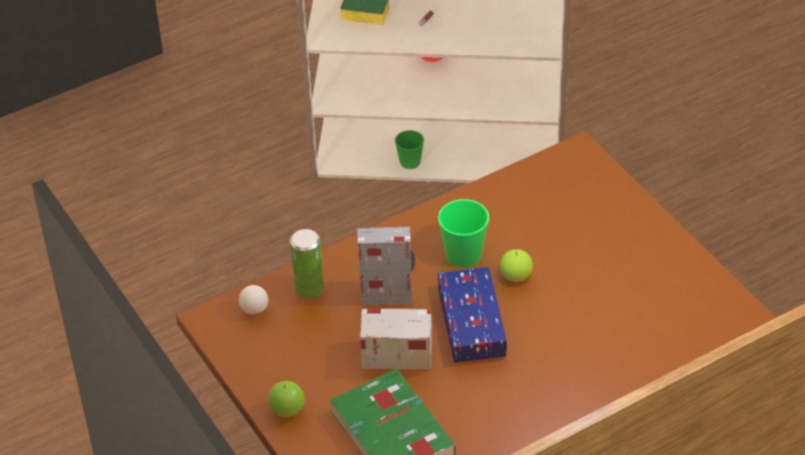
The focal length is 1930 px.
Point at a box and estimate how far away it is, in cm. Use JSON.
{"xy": [472, 315], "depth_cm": 339.0}
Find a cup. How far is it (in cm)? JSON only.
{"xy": [463, 231], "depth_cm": 355.6}
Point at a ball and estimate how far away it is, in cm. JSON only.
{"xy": [253, 300], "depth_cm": 342.7}
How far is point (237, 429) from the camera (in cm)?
435.0
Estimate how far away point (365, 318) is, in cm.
333.9
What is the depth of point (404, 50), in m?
4.61
